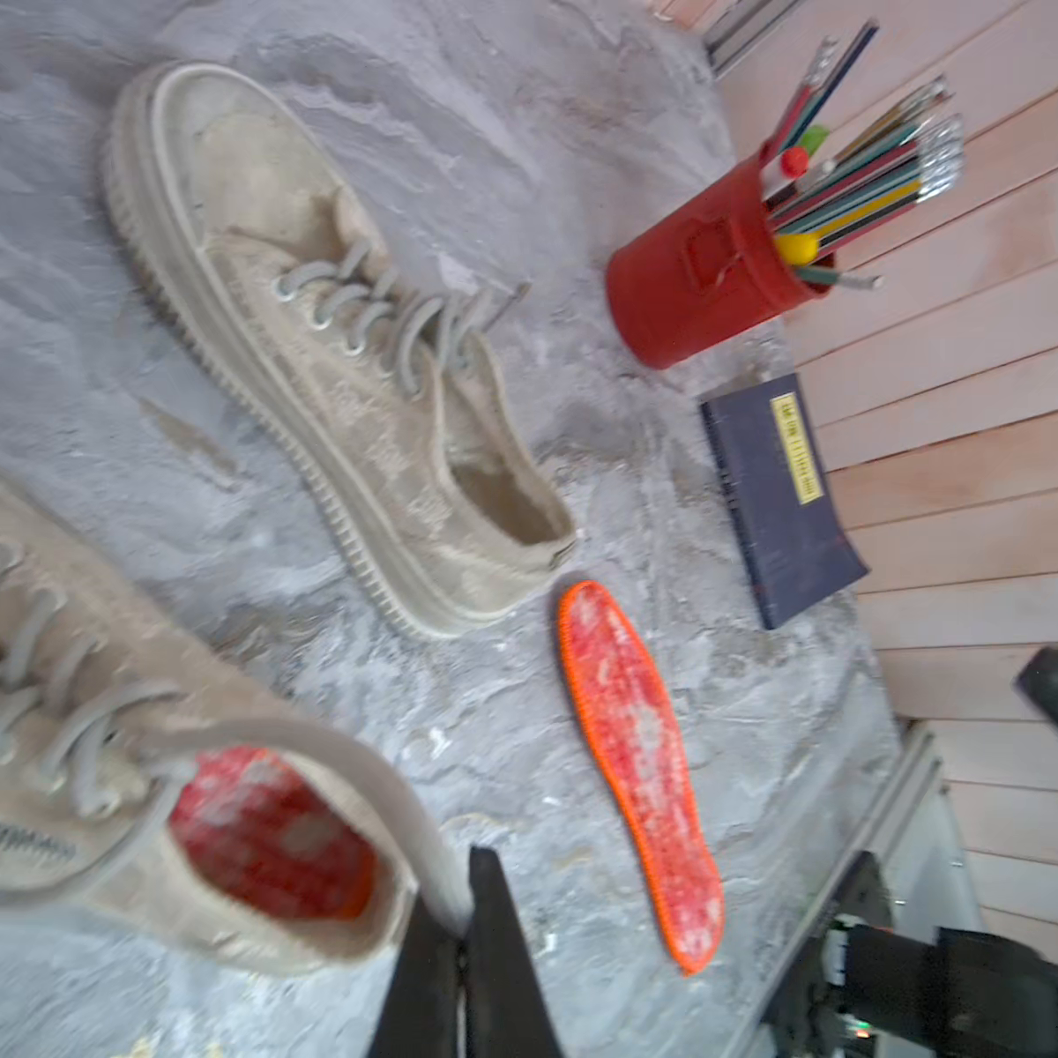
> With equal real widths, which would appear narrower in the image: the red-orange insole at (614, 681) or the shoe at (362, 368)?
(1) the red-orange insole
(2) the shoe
(1) the red-orange insole
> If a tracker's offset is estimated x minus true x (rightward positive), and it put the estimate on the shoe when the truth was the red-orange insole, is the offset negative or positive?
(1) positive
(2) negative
(2) negative
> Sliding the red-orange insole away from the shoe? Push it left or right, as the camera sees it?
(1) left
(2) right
(2) right
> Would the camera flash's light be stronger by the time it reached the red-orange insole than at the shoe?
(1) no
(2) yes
(1) no
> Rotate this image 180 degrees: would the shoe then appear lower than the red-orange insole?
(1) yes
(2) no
(1) yes
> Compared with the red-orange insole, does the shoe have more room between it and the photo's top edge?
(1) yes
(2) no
(2) no
